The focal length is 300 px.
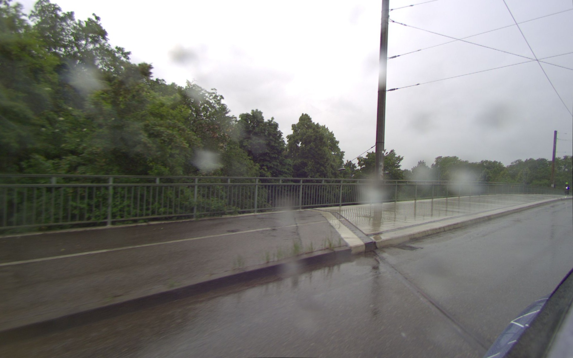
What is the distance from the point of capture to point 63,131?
31.1ft

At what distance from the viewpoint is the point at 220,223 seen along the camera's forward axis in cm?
799

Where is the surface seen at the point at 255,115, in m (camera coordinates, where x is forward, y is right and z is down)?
(37.48, -3.46, -7.26)

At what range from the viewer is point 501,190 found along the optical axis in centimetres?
2937

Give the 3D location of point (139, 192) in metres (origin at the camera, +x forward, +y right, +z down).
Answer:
(7.78, -3.76, 0.42)

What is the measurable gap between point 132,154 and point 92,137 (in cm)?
119

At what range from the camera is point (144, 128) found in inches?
338

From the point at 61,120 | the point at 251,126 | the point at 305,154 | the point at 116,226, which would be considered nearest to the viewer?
the point at 116,226

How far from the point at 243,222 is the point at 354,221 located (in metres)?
3.20

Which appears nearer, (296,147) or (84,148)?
(84,148)

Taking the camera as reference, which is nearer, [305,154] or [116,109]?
[116,109]

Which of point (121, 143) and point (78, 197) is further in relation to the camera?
point (121, 143)

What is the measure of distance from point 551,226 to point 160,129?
12699 mm

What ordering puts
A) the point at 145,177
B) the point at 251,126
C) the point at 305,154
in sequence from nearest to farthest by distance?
the point at 145,177
the point at 251,126
the point at 305,154

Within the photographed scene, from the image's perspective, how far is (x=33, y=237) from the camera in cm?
620

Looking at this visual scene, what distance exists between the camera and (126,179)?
7579 millimetres

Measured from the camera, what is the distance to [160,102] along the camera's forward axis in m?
9.57

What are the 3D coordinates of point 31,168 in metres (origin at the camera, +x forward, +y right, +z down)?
(7.76, -6.58, -0.19)

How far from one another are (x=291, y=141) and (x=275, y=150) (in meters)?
9.23

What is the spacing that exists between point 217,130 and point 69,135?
6.36m

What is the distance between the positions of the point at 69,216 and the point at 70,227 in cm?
61

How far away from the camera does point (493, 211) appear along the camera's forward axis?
41.1ft

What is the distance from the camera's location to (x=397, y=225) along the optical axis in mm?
8408
